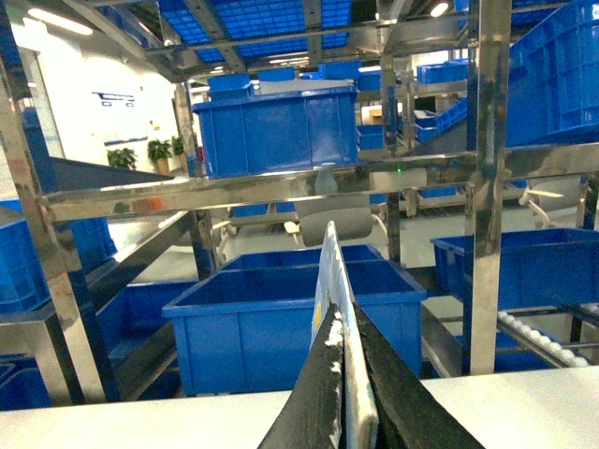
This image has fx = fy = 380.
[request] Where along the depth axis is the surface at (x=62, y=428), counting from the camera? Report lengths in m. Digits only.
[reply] 0.577
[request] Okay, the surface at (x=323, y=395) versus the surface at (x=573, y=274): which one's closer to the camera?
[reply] surface at (x=323, y=395)
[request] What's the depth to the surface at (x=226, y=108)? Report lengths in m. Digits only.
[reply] 0.796
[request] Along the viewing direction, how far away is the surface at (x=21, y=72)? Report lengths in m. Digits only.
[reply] 0.529
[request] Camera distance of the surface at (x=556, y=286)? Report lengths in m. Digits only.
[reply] 1.008
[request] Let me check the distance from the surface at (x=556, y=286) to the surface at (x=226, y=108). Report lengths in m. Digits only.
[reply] 0.964
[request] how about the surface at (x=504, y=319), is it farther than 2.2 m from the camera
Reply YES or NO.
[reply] NO
